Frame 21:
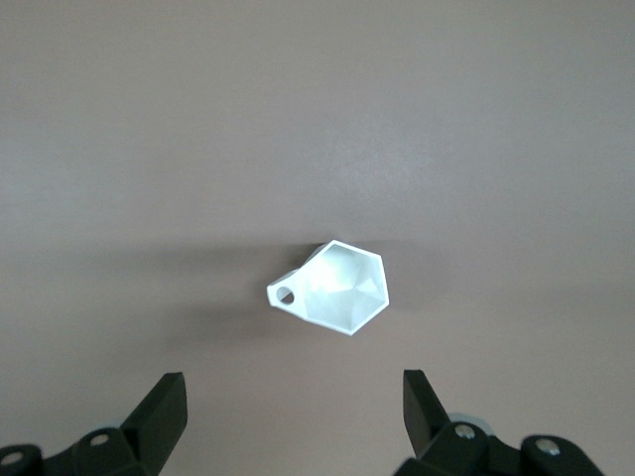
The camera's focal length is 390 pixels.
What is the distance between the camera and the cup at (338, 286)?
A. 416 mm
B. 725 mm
A
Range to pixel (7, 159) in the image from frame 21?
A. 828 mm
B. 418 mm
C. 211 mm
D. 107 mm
B
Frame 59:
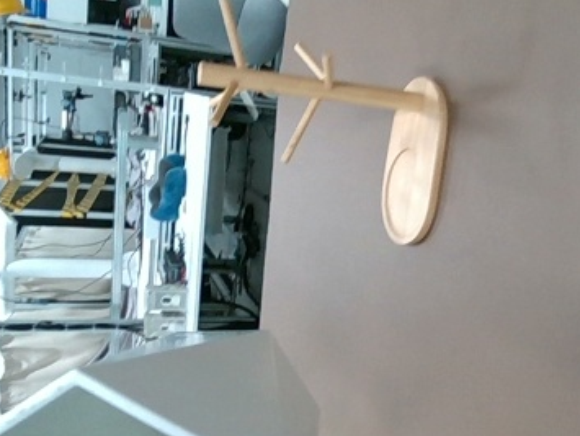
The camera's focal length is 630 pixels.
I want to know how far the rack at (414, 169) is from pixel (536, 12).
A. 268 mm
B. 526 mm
A
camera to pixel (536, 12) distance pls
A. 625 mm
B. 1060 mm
A
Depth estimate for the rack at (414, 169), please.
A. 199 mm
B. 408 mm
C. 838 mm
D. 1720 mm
C
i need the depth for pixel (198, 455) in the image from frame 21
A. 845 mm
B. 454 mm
B
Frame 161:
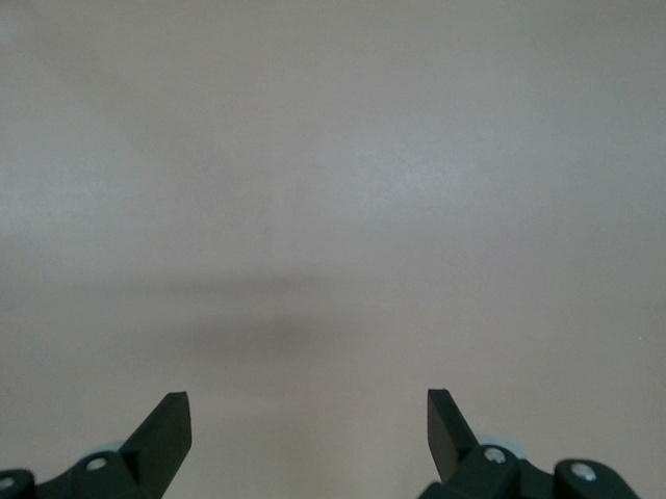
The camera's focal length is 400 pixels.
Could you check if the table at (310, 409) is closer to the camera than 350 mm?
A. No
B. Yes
A
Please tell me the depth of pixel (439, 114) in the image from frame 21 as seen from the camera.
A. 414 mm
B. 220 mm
A
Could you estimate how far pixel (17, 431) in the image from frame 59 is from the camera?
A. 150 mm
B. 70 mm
A
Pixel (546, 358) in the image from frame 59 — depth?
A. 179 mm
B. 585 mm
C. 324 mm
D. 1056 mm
B
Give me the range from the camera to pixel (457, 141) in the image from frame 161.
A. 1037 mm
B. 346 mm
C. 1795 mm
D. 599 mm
D
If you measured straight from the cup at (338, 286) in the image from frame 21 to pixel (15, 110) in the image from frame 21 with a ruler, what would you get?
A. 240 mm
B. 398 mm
B
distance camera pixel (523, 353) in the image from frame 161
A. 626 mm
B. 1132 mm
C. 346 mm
A
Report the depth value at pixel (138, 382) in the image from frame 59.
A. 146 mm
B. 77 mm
A
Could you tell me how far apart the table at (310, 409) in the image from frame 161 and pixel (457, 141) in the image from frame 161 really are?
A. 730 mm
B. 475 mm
B
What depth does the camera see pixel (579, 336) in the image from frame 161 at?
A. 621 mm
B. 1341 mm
A
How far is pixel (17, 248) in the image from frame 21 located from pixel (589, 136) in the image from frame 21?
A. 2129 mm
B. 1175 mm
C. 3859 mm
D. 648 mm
D
